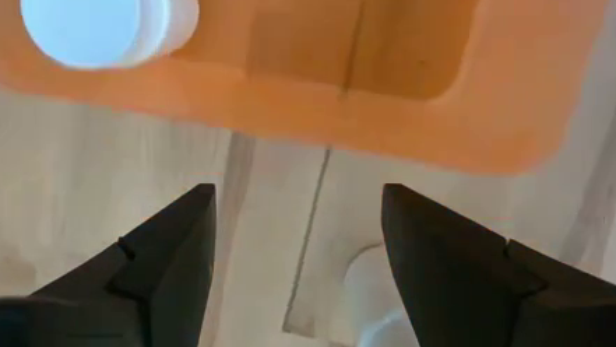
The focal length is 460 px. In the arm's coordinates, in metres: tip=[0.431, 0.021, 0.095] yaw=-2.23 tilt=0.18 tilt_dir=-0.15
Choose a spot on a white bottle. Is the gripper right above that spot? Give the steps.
White bottle: pixel (108, 0)
Where the gripper would land: (308, 129)
Gap right in the image ≈ -0.056 m
Gap up in the image ≈ 0.050 m
Image right, in the arm's axes = (cos(yaw), sin(yaw)) = (cos(-2.23), sin(-2.23)) = (-0.612, -0.790)
Image up, in the arm's axes = (-sin(yaw), cos(yaw)) = (0.790, -0.612)
Move = gap right × image right + gap up × image up = -0.056 × (-0.612, -0.790) + 0.050 × (0.790, -0.612) = (0.074, 0.014) m
Goal = tip + move = (0.431, 0.021) + (0.074, 0.014) = (0.505, 0.035) m
Length of the move = √(0.074² + 0.014²) = 0.075 m
Lined up (within 0.02 m)? 0.075 ≥ 0.02, so no
